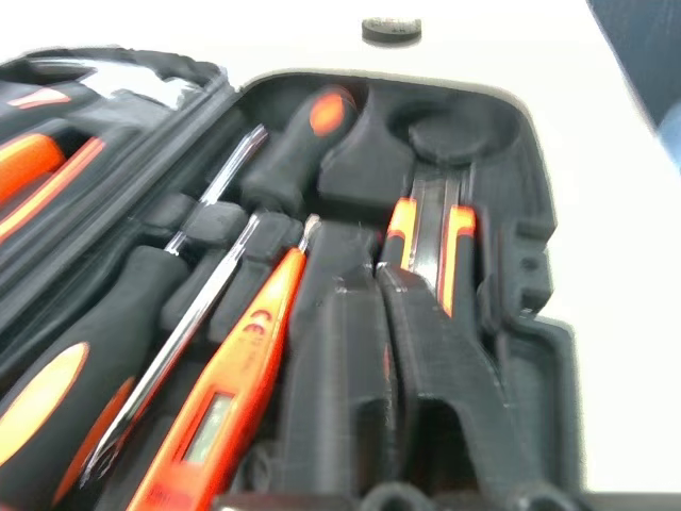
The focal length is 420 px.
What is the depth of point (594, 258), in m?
0.16
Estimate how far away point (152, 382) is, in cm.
11.2
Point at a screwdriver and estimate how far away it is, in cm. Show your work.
Location: (60, 407)
Edge pixels: (50, 348), (126, 396)
Size in the image = √((126 - 50)² + (396 - 348)²) = 90 px
Real size ≈ 2.3 cm
Distance = focal length × real size / size in the image = 420 × 2.3 / 90 = 10.7 cm
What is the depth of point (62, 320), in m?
0.12
